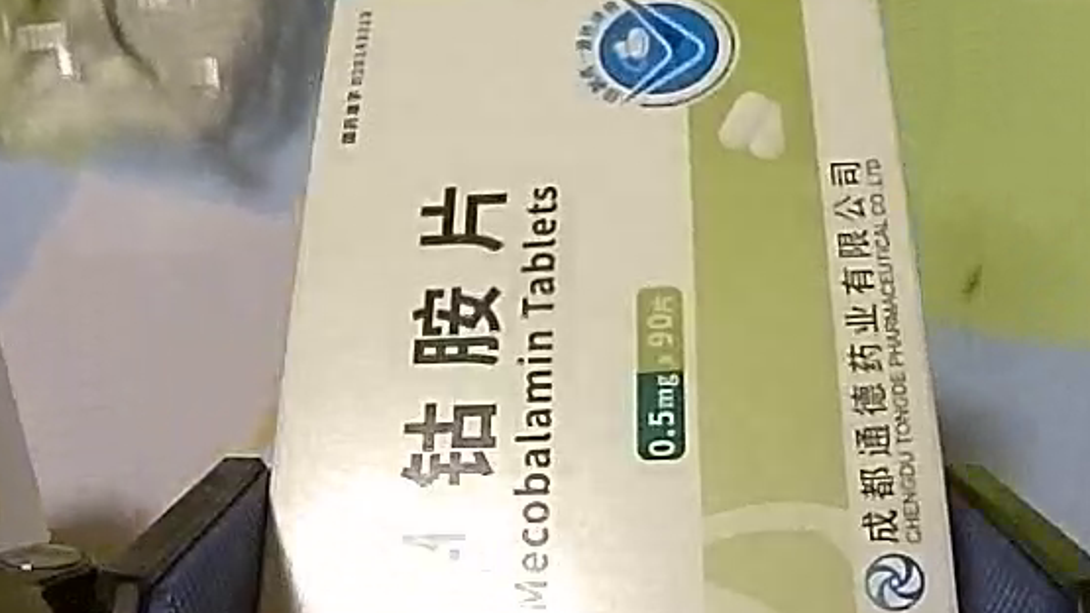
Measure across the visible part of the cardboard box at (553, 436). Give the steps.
Actual size ~ 6.3 cm
Edges: (278, 428), (938, 449)
Size in the image = sqrt((938 - 278)**2 + (449 - 428)**2) = 660 px
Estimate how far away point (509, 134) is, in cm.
15.9
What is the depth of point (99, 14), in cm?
32.6
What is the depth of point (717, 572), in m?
0.127
